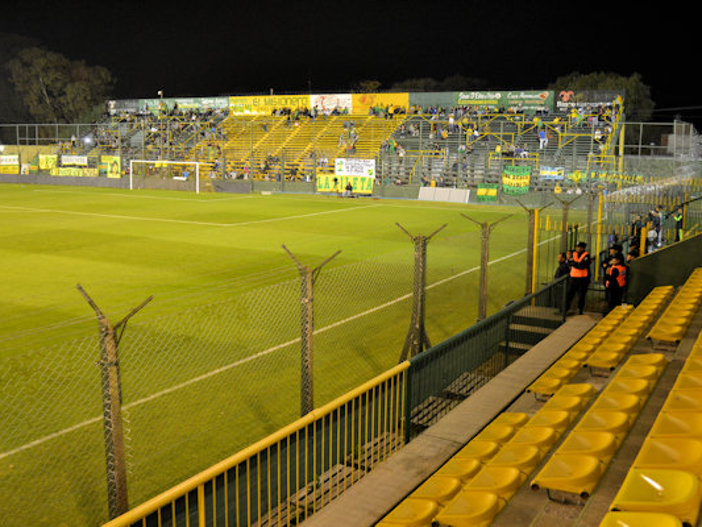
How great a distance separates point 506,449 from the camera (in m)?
6.26

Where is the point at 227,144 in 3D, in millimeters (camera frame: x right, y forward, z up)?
(-11821, 65926, 11382)

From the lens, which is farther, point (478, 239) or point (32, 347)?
point (478, 239)

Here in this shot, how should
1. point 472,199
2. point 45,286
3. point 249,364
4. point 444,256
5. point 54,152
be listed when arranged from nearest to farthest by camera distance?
point 249,364 → point 45,286 → point 444,256 → point 472,199 → point 54,152

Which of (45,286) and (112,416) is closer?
(112,416)

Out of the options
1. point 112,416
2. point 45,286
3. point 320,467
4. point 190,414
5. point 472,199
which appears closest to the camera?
point 112,416

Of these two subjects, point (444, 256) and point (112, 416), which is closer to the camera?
point (112, 416)

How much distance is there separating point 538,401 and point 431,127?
49432 millimetres

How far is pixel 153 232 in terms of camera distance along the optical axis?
27.6 m

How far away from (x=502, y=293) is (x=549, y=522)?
1199 centimetres

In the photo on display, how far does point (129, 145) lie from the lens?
70853mm

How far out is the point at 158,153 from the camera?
67795 millimetres

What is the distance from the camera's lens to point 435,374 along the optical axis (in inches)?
329

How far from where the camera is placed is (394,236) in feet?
90.0

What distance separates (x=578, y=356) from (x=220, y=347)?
6.04 meters

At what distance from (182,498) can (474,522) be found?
8.32 ft

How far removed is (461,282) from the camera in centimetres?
1814

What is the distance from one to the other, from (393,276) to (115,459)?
13.1 meters

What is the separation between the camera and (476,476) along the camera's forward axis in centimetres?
575

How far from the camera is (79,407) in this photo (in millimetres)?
9450

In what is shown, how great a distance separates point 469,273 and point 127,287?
919cm

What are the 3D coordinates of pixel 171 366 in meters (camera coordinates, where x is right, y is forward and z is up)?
(-2.86, 11.01, -1.65)

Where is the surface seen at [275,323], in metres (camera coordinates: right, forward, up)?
(-1.50, 13.76, -1.19)
